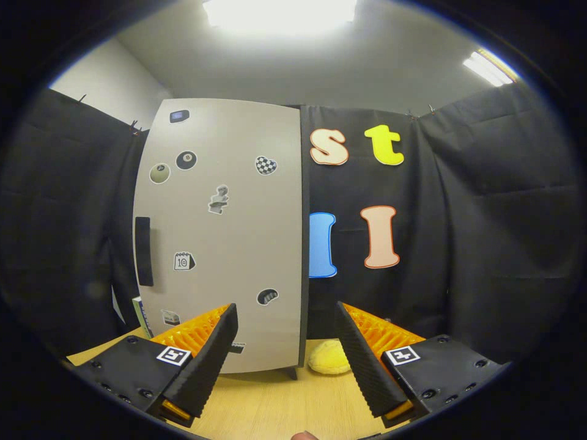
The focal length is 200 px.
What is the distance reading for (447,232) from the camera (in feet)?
2.178

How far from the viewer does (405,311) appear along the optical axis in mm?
708

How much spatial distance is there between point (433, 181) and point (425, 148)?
0.207 m

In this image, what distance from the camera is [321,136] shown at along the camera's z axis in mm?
846

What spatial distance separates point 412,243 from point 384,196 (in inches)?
10.34

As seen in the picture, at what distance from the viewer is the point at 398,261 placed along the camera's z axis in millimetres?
752

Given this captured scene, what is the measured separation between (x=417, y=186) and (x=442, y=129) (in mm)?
371

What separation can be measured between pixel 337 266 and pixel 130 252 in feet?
3.179

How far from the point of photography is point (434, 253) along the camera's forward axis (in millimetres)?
689

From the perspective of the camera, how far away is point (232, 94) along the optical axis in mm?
1429

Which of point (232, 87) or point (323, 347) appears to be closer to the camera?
point (323, 347)

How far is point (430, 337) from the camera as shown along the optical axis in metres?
0.602

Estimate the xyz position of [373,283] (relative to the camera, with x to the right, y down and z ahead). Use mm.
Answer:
(337, 300, 751)

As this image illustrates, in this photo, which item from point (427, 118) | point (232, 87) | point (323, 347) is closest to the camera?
point (323, 347)

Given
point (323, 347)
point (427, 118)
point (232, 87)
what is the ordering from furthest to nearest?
point (232, 87) → point (427, 118) → point (323, 347)

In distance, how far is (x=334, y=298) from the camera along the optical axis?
0.757 metres

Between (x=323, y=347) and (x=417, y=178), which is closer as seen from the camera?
(x=323, y=347)

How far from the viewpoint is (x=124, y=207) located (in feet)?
2.423

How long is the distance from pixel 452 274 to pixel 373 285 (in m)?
0.357

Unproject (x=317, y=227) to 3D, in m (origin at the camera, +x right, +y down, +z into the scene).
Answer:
(0.095, 0.034, 0.782)

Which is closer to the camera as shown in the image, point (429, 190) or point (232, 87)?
point (429, 190)

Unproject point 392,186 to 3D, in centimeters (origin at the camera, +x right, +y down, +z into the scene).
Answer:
(43.7, -17.5, 79.8)

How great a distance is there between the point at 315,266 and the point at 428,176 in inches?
27.19
